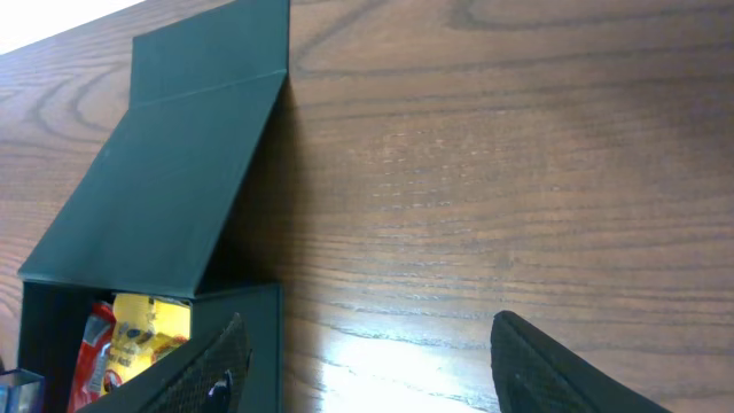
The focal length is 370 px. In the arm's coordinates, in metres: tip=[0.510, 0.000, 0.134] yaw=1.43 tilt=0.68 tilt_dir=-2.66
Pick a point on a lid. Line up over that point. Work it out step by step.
Lid: at (129, 241)
Going straight down, the gripper lands at: (466, 287)
Offset right in the image ≈ -0.217 m
Offset up in the image ≈ 0.026 m
Image right, in the arm's axes = (cos(yaw), sin(yaw)) = (cos(1.43), sin(1.43)) = (0.140, 0.990)
Image up, in the arm's axes = (-sin(yaw), cos(yaw)) = (-0.990, 0.140)
Move = offset right × image right + offset up × image up = -0.217 × (0.140, 0.990) + 0.026 × (-0.990, 0.140) = (-0.056, -0.211) m
Target = tip + move = (0.510, 0.000) + (-0.056, -0.211) = (0.454, -0.211) m
Distance to move = √((-0.056)² + (-0.211)²) = 0.218 m
Lined up before the move (within 0.02 m)? 0.218 ≥ 0.02, so no
